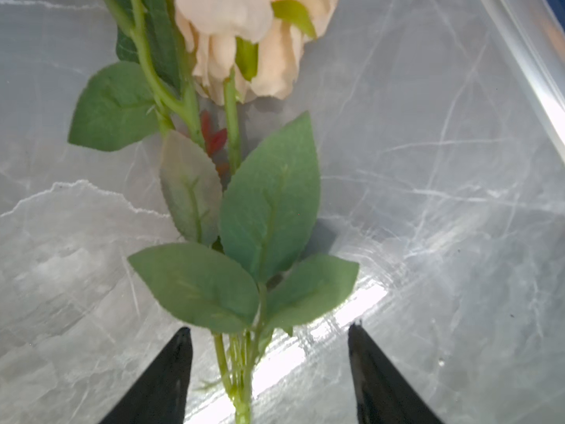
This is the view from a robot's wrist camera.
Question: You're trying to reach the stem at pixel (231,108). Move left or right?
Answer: Left, I think.

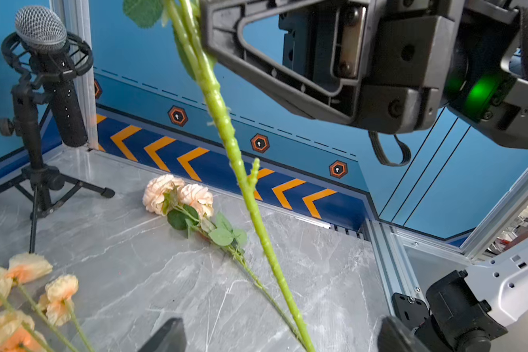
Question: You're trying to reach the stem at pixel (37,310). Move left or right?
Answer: Left, I think.

